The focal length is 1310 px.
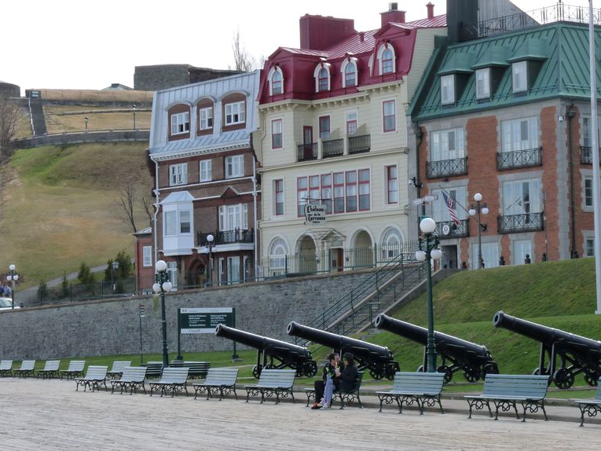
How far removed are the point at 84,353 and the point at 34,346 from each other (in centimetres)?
526

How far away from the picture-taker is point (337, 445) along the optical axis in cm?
2226

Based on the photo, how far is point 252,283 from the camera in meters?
59.5

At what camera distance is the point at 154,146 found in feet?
249

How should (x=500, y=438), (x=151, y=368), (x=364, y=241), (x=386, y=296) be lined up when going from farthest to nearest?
(x=364, y=241) > (x=386, y=296) > (x=151, y=368) > (x=500, y=438)

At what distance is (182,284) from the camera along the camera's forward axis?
68154mm

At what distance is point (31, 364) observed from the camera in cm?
5489

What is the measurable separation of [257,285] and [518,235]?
39.5ft

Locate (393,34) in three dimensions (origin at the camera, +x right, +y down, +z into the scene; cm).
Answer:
(439, -906, 6210)

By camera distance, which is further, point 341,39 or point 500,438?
point 341,39

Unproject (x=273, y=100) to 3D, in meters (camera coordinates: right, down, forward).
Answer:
(-1.41, -6.37, 67.17)

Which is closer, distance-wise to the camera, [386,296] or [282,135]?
[386,296]

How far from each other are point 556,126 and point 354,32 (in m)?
20.2

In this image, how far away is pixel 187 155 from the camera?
73.3 metres

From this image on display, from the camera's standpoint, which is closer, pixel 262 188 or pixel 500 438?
pixel 500 438

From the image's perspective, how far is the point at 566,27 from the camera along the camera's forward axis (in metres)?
57.0

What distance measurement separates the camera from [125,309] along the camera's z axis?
66214 mm

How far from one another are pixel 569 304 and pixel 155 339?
25.8 meters

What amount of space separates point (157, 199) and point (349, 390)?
45.7 metres

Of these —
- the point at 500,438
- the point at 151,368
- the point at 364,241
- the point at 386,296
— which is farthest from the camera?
the point at 364,241

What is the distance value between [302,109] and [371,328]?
2029 centimetres

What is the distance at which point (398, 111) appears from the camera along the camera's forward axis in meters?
61.3

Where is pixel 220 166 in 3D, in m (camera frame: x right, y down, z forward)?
(-4.33, -3.16, 71.05)
